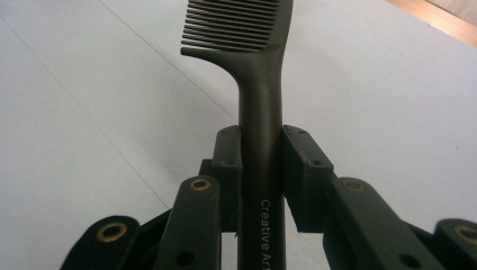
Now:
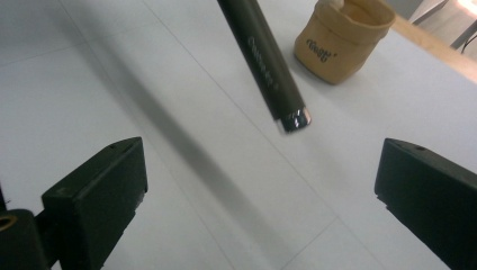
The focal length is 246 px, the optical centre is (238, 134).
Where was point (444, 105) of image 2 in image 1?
[365, 29]
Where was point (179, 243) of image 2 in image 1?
[99, 177]
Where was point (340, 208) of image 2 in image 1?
hidden
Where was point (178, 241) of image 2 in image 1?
[98, 175]
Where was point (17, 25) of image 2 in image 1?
out of view
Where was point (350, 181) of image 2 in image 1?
hidden
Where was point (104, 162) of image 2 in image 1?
on the gripper
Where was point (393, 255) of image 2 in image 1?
hidden
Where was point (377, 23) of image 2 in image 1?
out of view
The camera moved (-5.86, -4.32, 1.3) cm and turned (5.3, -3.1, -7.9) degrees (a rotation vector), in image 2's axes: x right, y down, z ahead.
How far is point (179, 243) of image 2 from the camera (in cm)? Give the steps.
In image 1: (99, 177)
Lens distortion: small
With the camera's turn undone = (99, 177) rotated by (-5.3, 3.1, 7.9) degrees = (108, 181)
Shift in x = 108 - 179 = -71 px
Pixels from centre = 108 - 238 = -130 px
Depth = (focal length * move right - pixels from centre * move ahead) / shift = (246 * (-5.86) - (-130) * 1.3) / (-71) = (-1441.56 - (-169)) / (-71) = -1272.56 / (-71) = 17.9 cm
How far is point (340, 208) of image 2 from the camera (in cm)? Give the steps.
In image 1: hidden, so can't triangulate
Depth by eye ≈ 20.7 cm
